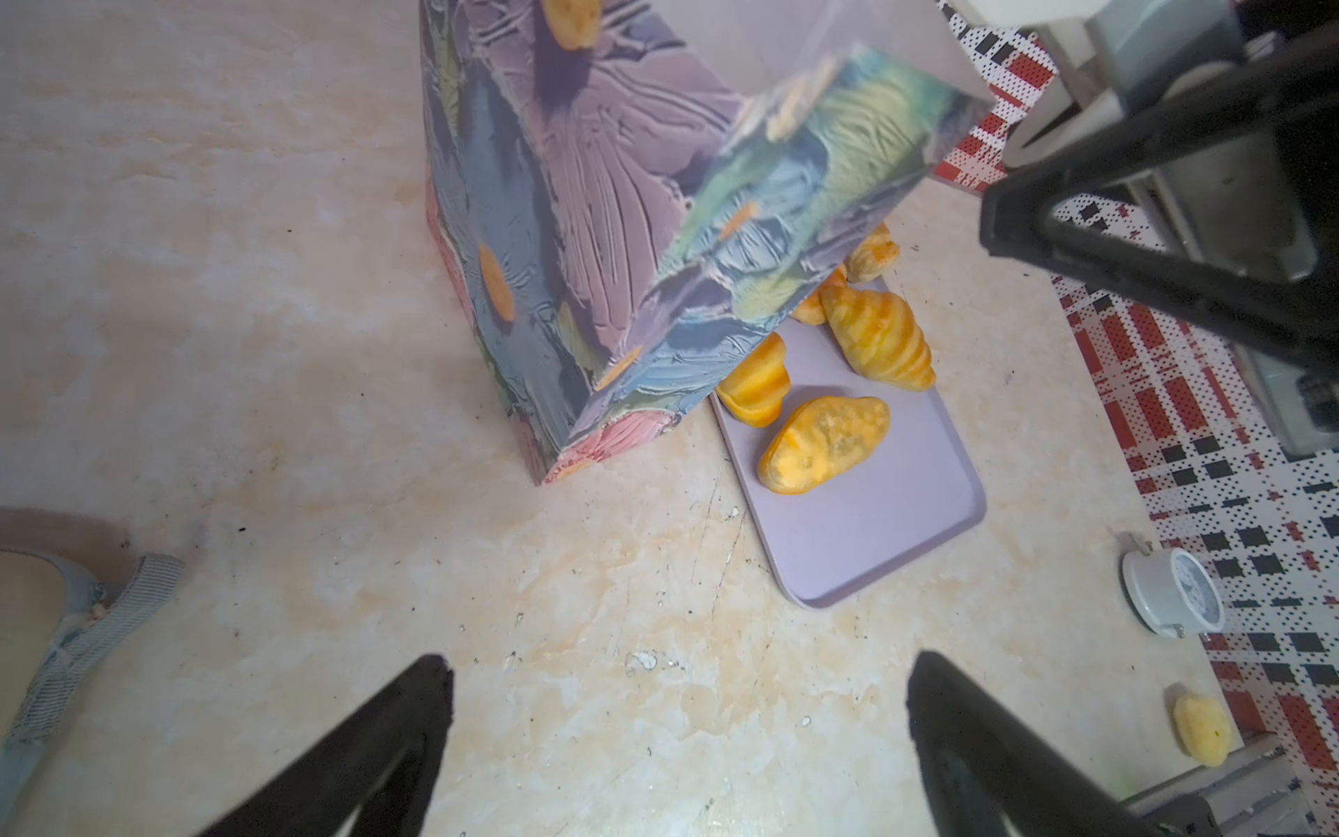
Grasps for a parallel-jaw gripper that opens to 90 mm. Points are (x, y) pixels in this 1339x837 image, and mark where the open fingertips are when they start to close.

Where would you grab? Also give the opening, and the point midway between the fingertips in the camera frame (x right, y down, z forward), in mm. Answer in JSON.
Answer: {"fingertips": [[791, 399], [835, 491]], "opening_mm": 81, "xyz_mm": [113, 25, 400]}

